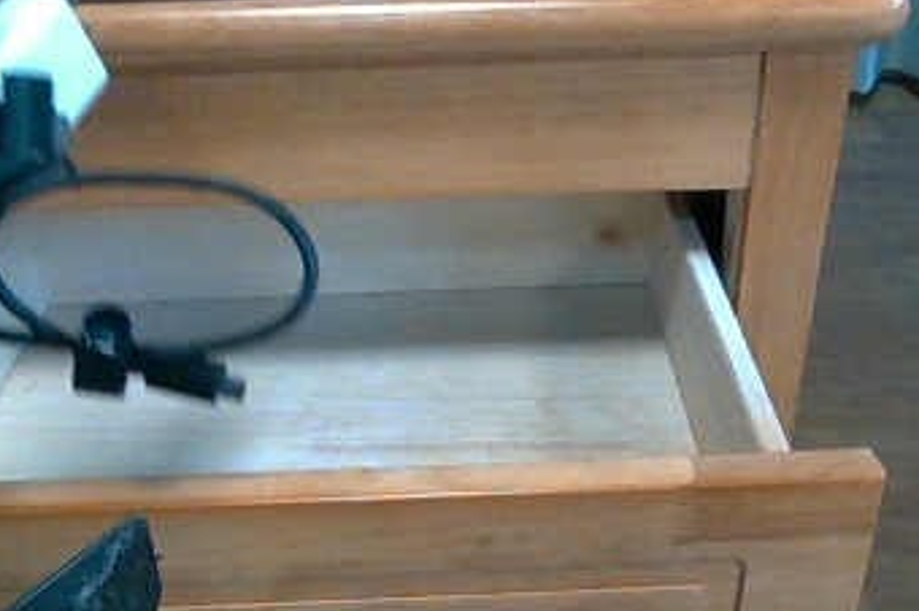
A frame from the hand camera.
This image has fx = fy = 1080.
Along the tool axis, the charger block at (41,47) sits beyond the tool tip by 8.2 inches.
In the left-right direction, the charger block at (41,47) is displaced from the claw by 5.1 inches left.
